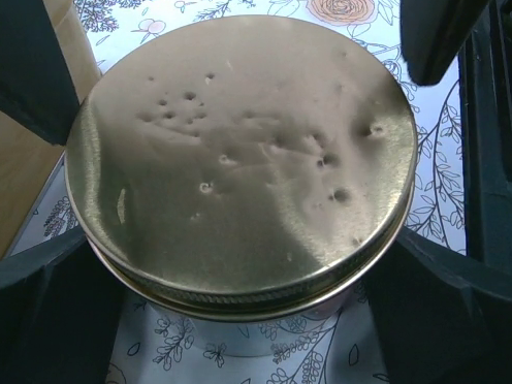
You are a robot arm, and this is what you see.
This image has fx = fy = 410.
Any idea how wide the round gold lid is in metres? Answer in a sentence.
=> I'd estimate 0.076 metres.
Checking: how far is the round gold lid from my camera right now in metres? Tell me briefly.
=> 0.088 metres from the camera.
